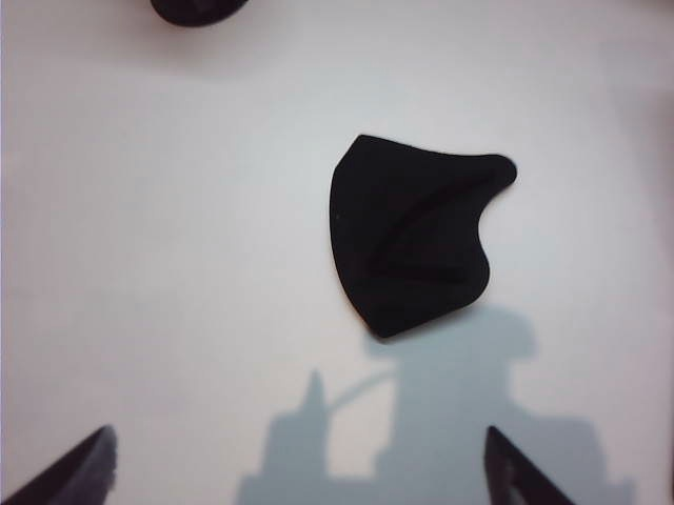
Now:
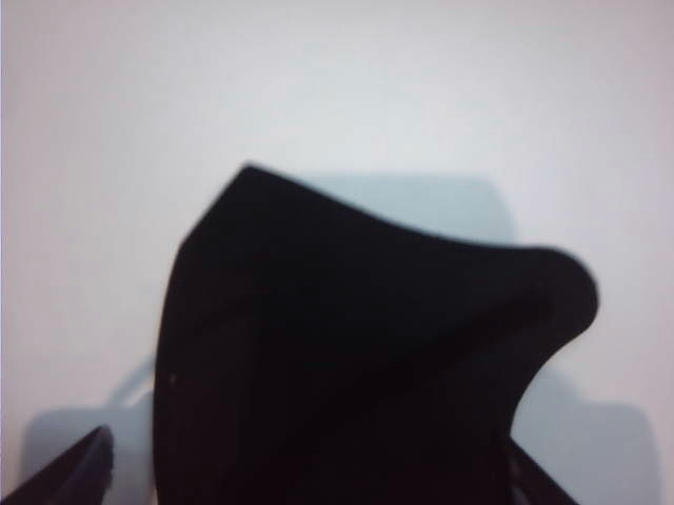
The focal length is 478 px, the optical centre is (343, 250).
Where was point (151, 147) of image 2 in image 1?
[317, 134]
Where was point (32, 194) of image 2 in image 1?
[269, 156]
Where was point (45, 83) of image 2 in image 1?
[271, 113]
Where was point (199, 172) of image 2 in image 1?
[338, 141]
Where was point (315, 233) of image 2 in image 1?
[391, 159]
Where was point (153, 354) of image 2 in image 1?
[325, 214]
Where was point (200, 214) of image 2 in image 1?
[340, 158]
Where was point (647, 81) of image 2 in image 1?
[543, 83]
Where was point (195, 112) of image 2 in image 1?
[335, 118]
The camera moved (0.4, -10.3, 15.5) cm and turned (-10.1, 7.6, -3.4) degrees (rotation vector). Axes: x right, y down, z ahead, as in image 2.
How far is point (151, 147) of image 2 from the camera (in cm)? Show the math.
In image 1: (317, 134)
Lens distortion: small
With the camera's turn undone = (317, 134) rotated by (10.1, -7.6, 3.4) degrees = (259, 34)
Shift in y = 34 - 147 = -113 px
Pixels from centre = 34 - 250 = -216 px
Depth = (focal length * move down - pixels from centre * move ahead) / shift = (478 * (-10.3) - (-216) * 15.5) / (-113) = (-4923.4 - (-3348)) / (-113) = -1575.4 / (-113) = 13.9 cm
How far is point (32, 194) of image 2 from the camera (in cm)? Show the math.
In image 1: (269, 156)
Lens distortion: small
With the camera's turn undone = (269, 156) rotated by (10.1, -7.6, 3.4) degrees = (205, 53)
Shift in x = 205 - 32 = 173 px
Pixels from centre = 205 - 343 = -138 px
Depth = (focal length * move right - pixels from centre * move ahead) / shift = (478 * 0.4 - (-138) * 15.5) / 173 = (191.2 - (-2139)) / 173 = 2330.2 / 173 = 13.5 cm
